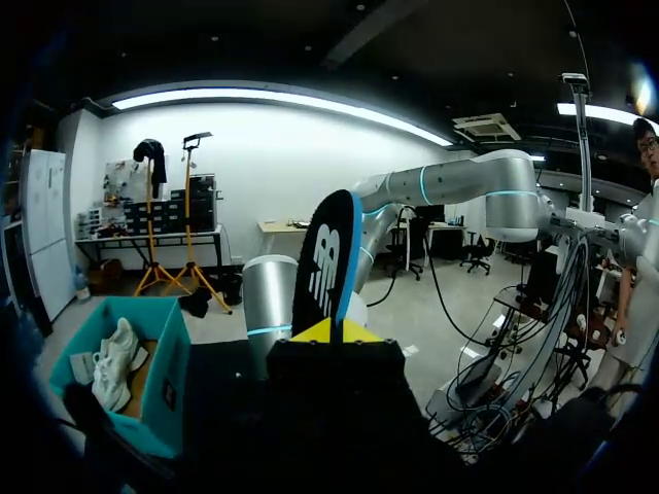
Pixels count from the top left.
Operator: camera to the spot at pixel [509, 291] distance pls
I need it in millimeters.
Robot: 957 mm
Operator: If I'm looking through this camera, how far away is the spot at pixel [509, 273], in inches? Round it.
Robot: 132 in
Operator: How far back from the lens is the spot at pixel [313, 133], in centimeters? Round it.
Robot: 294 cm
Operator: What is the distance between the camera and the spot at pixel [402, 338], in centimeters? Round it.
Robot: 177 cm
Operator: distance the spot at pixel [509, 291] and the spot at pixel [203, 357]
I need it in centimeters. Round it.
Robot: 148 cm
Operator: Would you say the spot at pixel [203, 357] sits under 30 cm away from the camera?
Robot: No
